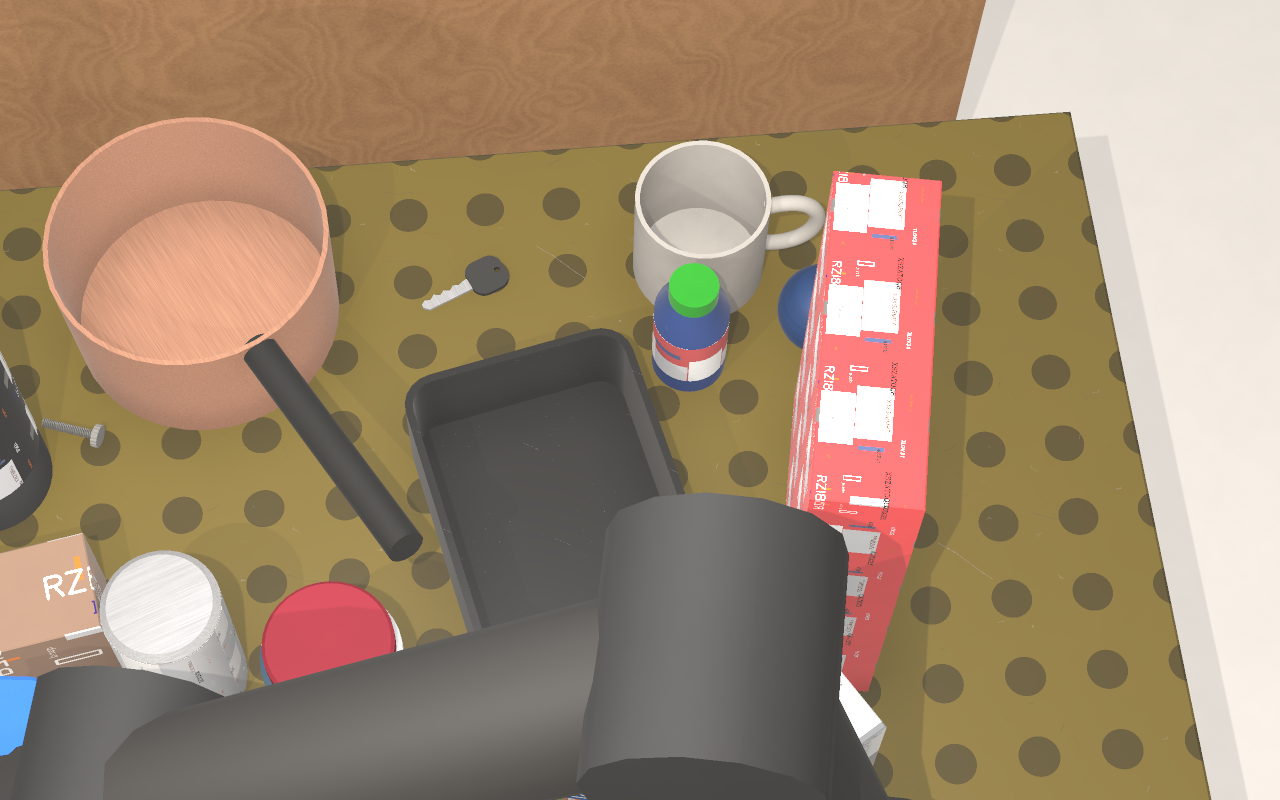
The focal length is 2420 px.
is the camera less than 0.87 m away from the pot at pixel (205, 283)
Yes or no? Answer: No.
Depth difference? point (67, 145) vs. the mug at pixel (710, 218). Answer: ~0.39 m.
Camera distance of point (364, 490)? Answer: ~1.35 m.
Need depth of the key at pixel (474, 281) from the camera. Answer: ~1.54 m.
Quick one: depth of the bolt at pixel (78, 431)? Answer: ~1.48 m.
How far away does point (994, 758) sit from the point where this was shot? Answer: ~1.41 m.
